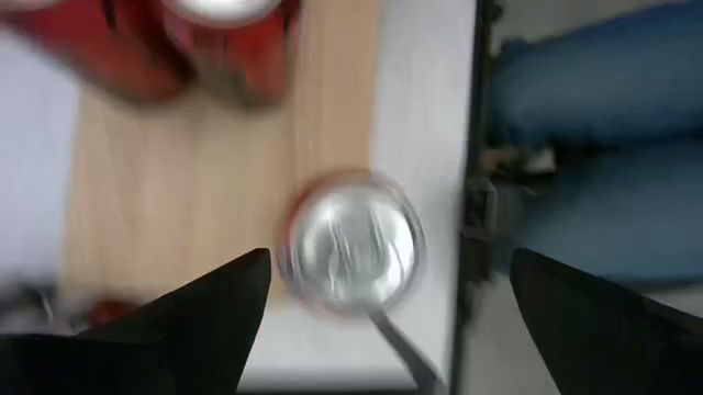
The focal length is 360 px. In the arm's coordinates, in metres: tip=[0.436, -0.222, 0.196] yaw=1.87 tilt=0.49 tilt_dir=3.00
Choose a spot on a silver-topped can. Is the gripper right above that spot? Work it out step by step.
Silver-topped can: pixel (354, 246)
Going straight down, the gripper lands at: (324, 247)
Offset right in the picture ≈ 0.020 m
Offset up in the picture ≈ 0.000 m
Picture right, in the arm's axes = (cos(yaw), sin(yaw)) = (cos(1.87), sin(1.87)) = (-0.295, 0.956)
Picture up, in the arm's axes = (-sin(yaw), cos(yaw)) = (-0.956, -0.295)
Move = offset right · picture right + offset up · picture up = 0.020 · (-0.295, 0.956) + 0.000 · (-0.956, -0.295) = (-0.006, 0.019) m
New position = tip + move = (0.436, -0.222) + (-0.006, 0.019) = (0.430, -0.203) m
Distance to move = √((-0.006)² + 0.019²) = 0.01992 m
Lined up (within 0.02 m)? 0.01992 < 0.02, so yes
